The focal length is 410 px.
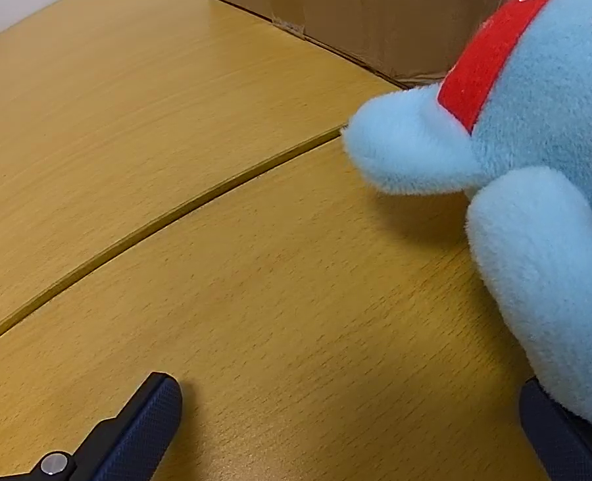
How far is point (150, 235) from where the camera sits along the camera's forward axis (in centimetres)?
16.8

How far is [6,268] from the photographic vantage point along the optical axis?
0.167 m

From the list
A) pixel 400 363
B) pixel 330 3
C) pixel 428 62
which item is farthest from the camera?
pixel 330 3

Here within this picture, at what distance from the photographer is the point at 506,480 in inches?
3.71

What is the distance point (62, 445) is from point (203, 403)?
5.9 cm

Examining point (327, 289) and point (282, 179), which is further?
point (282, 179)

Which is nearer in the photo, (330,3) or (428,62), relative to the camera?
(428,62)

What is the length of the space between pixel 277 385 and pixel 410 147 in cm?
8.4

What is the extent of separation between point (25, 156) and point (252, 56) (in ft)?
0.558

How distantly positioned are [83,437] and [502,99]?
170 mm

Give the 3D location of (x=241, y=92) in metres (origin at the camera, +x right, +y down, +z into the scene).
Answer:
(-0.034, -0.087, 0.229)

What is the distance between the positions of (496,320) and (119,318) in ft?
0.461

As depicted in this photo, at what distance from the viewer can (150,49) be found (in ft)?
0.968

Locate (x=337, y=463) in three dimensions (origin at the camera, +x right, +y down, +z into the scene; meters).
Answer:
(0.011, 0.066, 0.106)

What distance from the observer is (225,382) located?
0.414 ft

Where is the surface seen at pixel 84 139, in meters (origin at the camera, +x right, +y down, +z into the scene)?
(-0.132, -0.062, 0.222)

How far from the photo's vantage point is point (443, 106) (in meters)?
0.108

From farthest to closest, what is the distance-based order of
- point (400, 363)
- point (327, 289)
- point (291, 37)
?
point (291, 37)
point (327, 289)
point (400, 363)

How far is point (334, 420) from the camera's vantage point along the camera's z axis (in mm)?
115

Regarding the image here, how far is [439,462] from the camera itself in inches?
4.01

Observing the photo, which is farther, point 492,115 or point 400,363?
point 400,363

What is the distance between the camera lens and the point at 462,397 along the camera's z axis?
0.372 feet

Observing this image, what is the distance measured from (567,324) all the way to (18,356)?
0.190 metres
